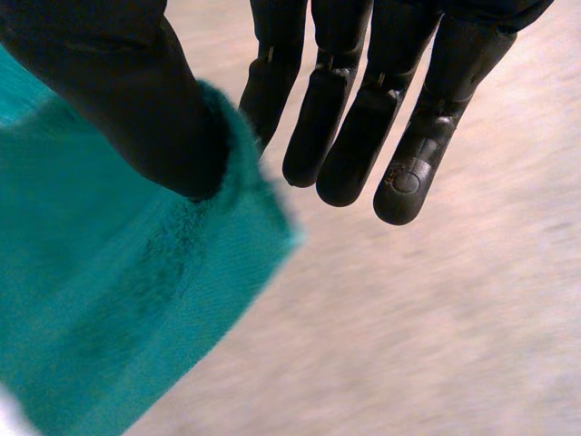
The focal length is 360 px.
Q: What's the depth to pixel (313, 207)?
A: 43.8 cm
